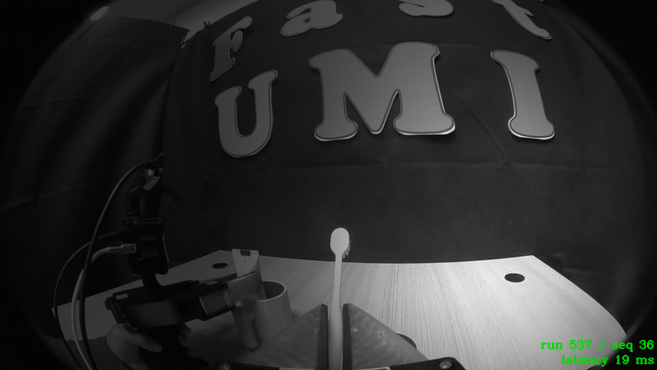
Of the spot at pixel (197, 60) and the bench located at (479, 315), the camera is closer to the bench located at (479, 315).
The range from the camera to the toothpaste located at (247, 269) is 261 mm.
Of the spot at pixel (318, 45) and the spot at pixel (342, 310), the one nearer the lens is the spot at pixel (342, 310).
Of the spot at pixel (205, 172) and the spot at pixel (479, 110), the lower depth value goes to the spot at pixel (479, 110).
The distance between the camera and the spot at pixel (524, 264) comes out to 403 mm.
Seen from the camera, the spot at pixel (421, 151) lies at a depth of 539 mm.
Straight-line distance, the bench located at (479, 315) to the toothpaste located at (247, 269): 386 mm.
